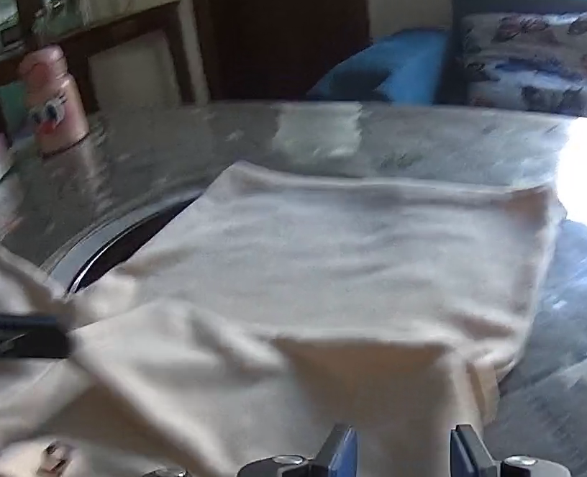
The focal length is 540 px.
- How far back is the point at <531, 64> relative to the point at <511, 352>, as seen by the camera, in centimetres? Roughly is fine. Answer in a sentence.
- How much farther the point at <531, 64> is than the point at <511, 352> from the camera: 130 cm.
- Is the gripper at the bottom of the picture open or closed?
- It is open.
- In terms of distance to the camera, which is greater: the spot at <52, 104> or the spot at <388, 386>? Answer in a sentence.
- Between the spot at <52, 104> and the spot at <388, 386>, the object deeper in the scene is the spot at <52, 104>.
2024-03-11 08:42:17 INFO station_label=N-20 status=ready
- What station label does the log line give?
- N-20
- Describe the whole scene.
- A pale beige cloth, possibly a garment, lies spread over a shiny grey table, with gripper fingers showing at the bottom edge. A pink bottle with a cartoon-like face stands on the far left of the table. Behind it are a blue seat with a patterned cushion and some dark wooden furniture.
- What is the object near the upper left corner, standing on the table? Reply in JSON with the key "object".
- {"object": "pink bottle"}
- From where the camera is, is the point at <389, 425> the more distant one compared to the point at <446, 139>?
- no
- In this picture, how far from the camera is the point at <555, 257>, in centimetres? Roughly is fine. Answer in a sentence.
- From the lens, the point at <555, 257> is about 31 cm away.
